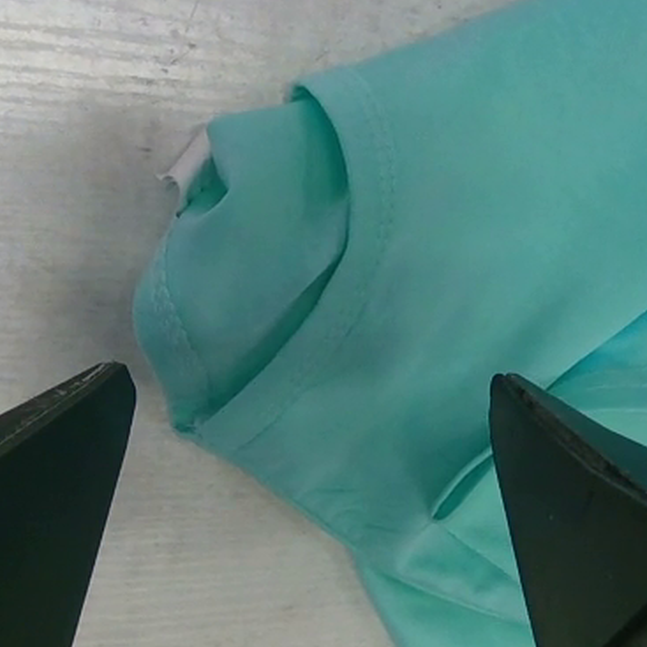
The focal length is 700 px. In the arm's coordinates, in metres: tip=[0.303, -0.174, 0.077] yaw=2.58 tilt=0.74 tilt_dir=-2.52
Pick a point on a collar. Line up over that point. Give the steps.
Collar: pixel (282, 272)
Where the gripper would land: (266, 340)
Offset right in the image ≈ 0.003 m
Offset up in the image ≈ 0.020 m
Image right, in the arm's axes = (cos(yaw), sin(yaw)) = (cos(2.58), sin(2.58)) = (-0.846, 0.533)
Image up, in the arm's axes = (-sin(yaw), cos(yaw)) = (-0.533, -0.846)
Move = offset right · image right + offset up · image up = 0.003 · (-0.846, 0.533) + 0.020 · (-0.533, -0.846) = (-0.013, -0.015) m
New position = tip + move = (0.303, -0.174) + (-0.013, -0.015) = (0.290, -0.189) m
Distance to move = √((-0.013)² + (-0.015)²) = 0.01985 m
Lined up before the move (within 0.02 m)? 0.01985 < 0.02, so yes
